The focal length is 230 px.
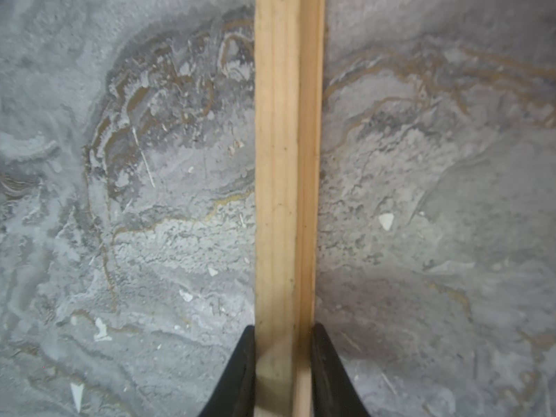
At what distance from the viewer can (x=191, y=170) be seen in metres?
0.102

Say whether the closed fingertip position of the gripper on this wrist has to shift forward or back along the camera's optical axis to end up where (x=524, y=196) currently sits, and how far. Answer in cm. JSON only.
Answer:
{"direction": "back", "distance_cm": 2.0}

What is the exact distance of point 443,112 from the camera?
7.7 centimetres

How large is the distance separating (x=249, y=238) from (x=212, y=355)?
5.9 cm

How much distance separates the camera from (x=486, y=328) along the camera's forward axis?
0.273 feet

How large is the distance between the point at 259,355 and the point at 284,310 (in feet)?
0.061

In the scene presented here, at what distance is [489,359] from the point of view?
0.085 metres

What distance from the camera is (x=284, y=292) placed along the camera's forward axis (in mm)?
78

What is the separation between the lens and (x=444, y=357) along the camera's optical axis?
0.088 meters

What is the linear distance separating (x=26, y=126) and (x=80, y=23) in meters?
0.059

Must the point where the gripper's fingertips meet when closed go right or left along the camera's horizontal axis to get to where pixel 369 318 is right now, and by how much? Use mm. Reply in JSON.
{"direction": "right", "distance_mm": 36}

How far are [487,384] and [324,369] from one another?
0.069 m

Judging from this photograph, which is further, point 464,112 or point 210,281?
point 210,281

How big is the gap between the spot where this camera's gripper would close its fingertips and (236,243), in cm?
4.0

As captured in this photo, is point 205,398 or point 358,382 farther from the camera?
point 205,398

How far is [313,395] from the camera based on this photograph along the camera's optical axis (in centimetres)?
7.9

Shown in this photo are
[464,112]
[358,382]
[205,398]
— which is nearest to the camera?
[464,112]

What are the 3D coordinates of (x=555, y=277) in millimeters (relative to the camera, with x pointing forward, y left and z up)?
(76, -93, -22)

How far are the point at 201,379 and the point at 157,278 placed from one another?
0.053m

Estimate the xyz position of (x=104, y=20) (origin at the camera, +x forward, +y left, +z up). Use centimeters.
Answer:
(10.2, 7.5, 7.7)

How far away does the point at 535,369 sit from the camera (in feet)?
0.267

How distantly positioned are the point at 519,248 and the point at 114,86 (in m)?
0.170

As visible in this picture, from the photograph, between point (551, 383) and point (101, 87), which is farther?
point (101, 87)

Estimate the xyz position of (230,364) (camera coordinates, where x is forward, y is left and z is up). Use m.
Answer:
(0.074, 0.015, -0.045)

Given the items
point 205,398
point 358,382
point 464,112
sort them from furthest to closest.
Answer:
point 205,398 → point 358,382 → point 464,112

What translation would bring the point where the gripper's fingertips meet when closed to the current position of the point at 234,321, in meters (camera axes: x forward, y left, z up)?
(0.013, 0.021, 0.000)

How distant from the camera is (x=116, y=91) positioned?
4.16 inches
